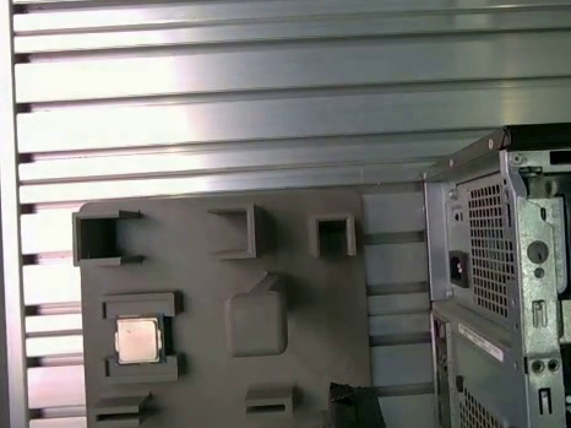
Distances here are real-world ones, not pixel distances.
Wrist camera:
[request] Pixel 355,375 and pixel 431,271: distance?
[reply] 10.0 centimetres.
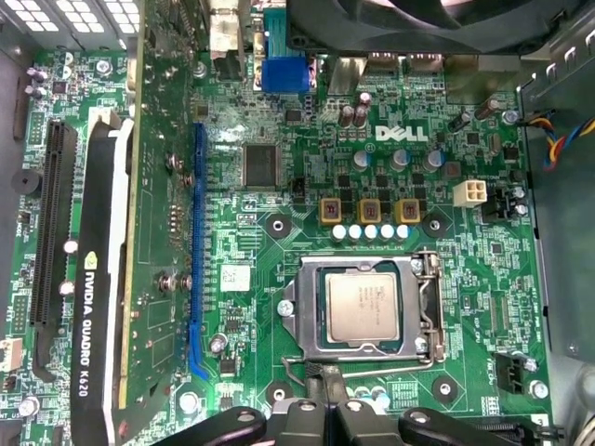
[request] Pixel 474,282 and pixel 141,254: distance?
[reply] 14.8 centimetres.
